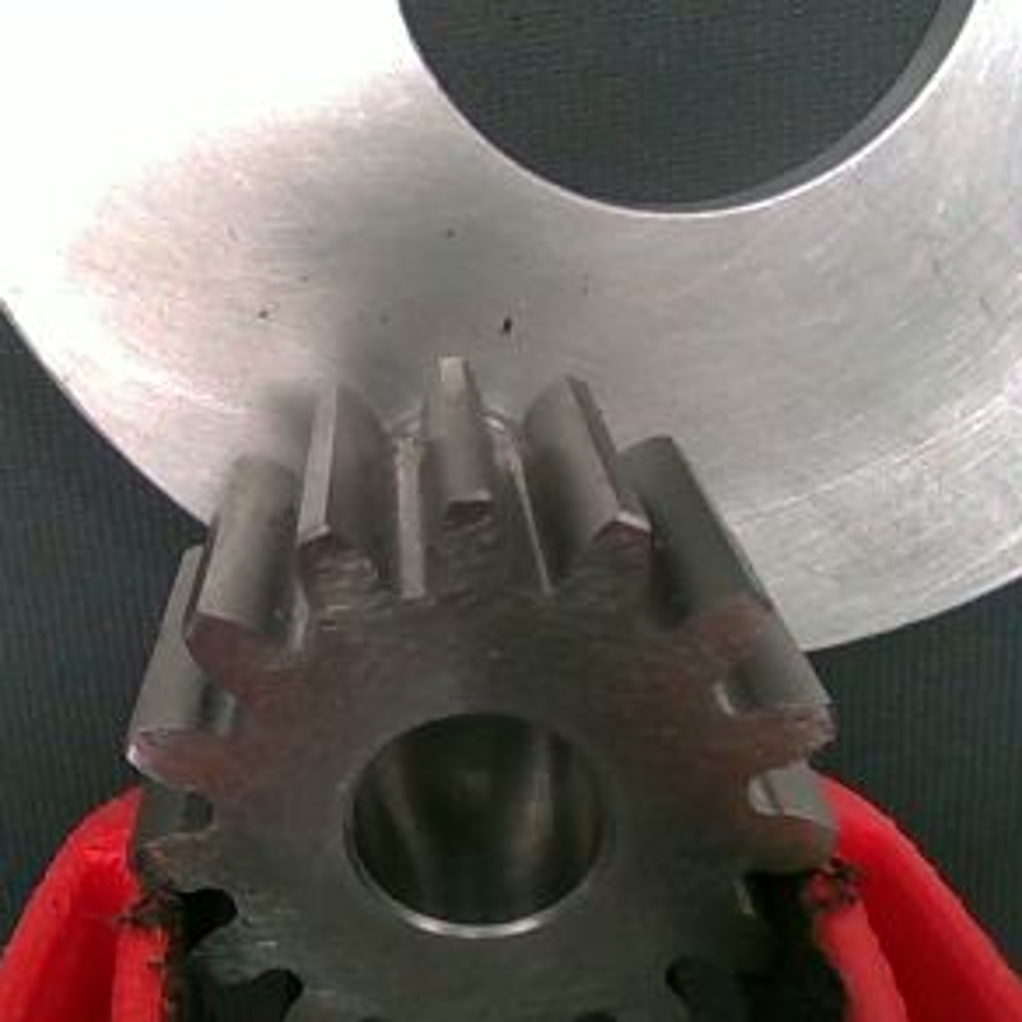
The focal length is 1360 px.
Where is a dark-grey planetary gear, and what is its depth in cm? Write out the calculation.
Pixel: (572, 778)
Opposite edges: (218, 891), (747, 570)
Apparent size = √((747 − 218)² + (891 − 570)²) = 619 px
True size ≈ 3.6 cm
Distance = focal length × true size ÷ apparent size = 1360 × 3.6 ÷ 619 = 7.9 cm
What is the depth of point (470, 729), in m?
0.085
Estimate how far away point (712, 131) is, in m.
0.121
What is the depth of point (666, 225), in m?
0.119
